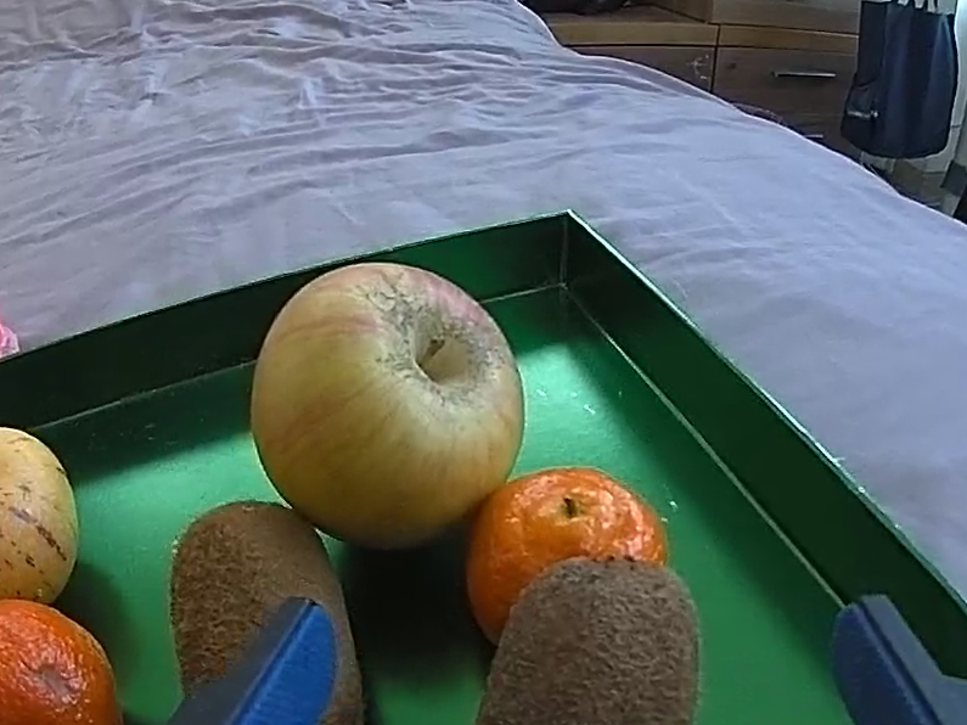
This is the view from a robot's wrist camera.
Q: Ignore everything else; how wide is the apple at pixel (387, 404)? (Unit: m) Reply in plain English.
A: For the apple at pixel (387, 404), the width is 0.065 m.
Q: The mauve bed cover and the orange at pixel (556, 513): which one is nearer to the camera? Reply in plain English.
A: Between the orange at pixel (556, 513) and the mauve bed cover, the nearer to the camera turns out to be the orange.
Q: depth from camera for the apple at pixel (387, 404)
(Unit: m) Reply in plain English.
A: Measured from the camera, the apple at pixel (387, 404) is 0.153 m away.
